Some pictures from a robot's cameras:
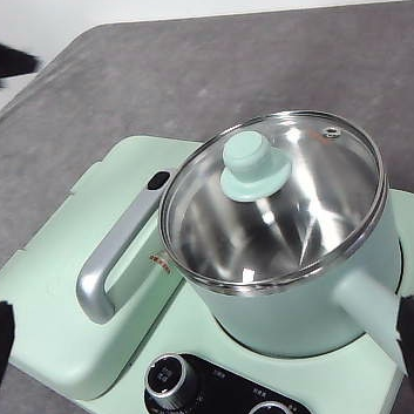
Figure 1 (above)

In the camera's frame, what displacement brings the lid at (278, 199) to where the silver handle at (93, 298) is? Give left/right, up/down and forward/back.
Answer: Left by 13.2 centimeters; down by 7.6 centimeters; forward by 5.2 centimeters.
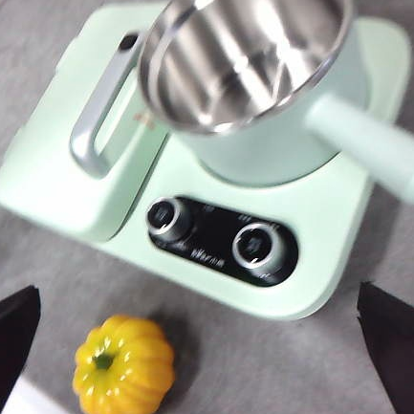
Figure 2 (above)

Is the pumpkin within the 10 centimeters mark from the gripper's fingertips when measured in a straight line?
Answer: Nope.
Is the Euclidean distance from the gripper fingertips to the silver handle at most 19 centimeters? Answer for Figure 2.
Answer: Nope.
